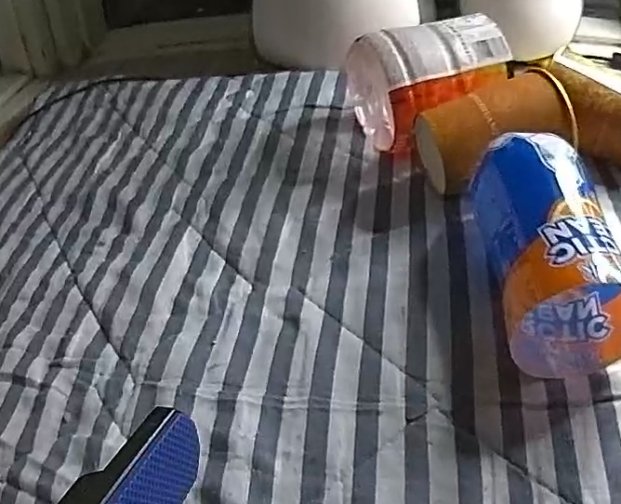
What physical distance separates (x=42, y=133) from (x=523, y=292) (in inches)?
18.22

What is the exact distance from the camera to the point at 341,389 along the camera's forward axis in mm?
258

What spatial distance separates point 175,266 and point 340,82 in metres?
0.23

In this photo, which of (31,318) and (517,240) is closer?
(517,240)

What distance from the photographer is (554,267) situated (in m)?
0.22

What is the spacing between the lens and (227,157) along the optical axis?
420mm

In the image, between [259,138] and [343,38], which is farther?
[343,38]

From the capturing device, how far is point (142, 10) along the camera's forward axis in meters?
0.67

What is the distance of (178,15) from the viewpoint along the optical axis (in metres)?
0.67

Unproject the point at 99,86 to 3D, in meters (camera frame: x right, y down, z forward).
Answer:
(-0.221, -0.163, 0.539)

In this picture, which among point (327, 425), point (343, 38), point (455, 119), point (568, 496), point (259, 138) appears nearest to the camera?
point (568, 496)

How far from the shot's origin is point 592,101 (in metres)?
0.33

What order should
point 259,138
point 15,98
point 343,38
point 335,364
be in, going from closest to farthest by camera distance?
point 335,364
point 259,138
point 343,38
point 15,98

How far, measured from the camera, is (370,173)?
0.38 meters

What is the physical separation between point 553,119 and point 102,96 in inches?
16.54

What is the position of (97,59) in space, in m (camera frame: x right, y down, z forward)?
(-0.280, -0.237, 0.666)

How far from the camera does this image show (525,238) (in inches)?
9.46

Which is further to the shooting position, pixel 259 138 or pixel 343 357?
pixel 259 138

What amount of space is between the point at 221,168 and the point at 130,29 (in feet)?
1.28

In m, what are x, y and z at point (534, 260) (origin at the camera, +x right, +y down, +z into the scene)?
(0.093, 0.004, 0.228)

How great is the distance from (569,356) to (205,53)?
0.51 metres

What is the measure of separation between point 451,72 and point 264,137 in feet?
0.51

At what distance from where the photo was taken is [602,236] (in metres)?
0.23
